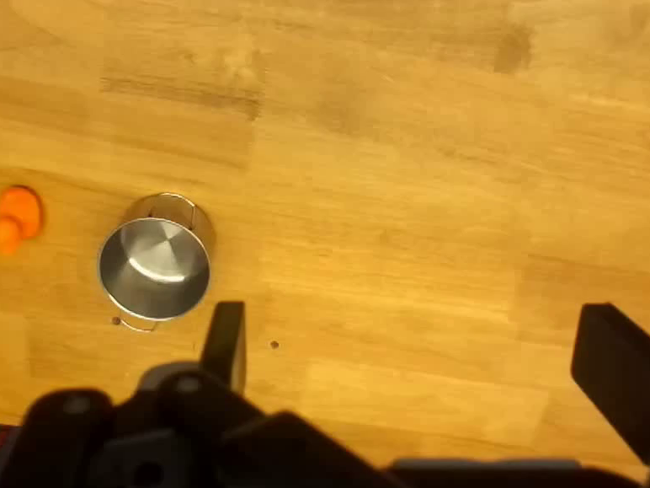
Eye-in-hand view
### Give me the direct distance from the duck near [19, 212] to the pot near [157, 269]. Use centimeters. Leave out the unit.
12.8

### What's the depth to the pot near [157, 269], in centimeters? Leave out the unit.
57.7

### What's the as-the-crow-flies distance from the surface at [524, 337] to the surface at [601, 483], in centimeters? Leave out the unit.
56.9

### Tell me how far it is between the surface at [18, 13] and the surface at [119, 117]. Use centimeters. Leave out the unit.
10.8

